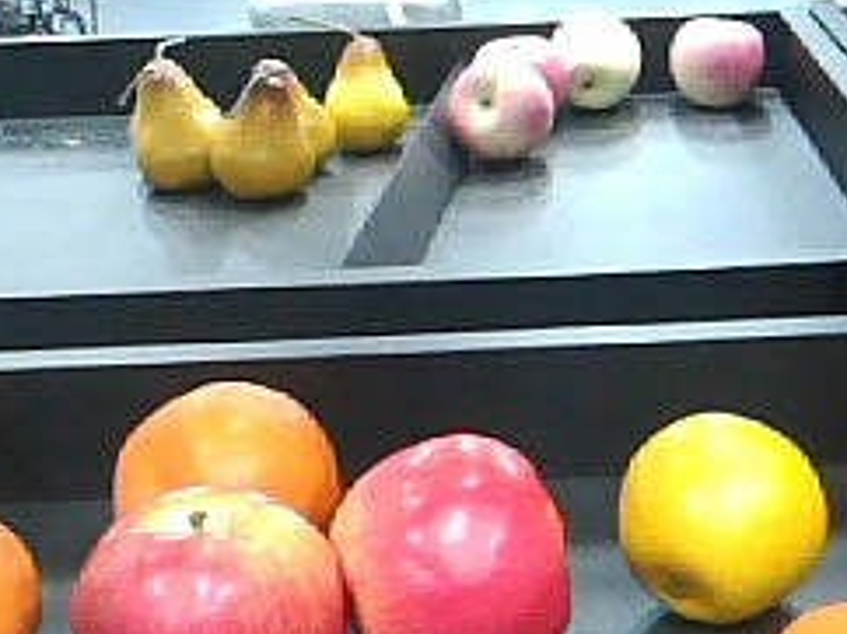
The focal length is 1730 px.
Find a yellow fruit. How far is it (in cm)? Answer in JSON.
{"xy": [726, 509], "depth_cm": 66.6}
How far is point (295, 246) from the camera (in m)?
1.170
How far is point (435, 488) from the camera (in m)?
0.631
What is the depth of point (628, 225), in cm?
118.8
